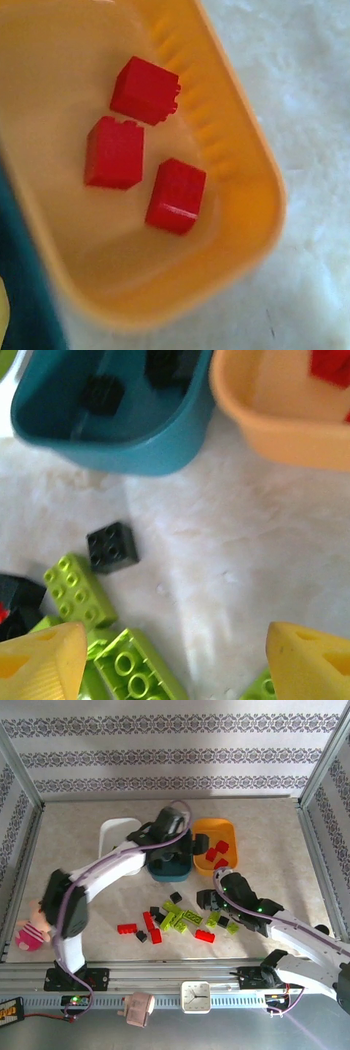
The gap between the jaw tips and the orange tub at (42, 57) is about 9.5 in.
